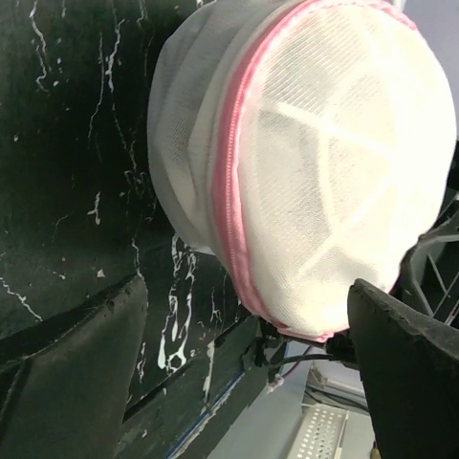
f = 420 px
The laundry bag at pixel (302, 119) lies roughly 6.5 centimeters from the fingertips.
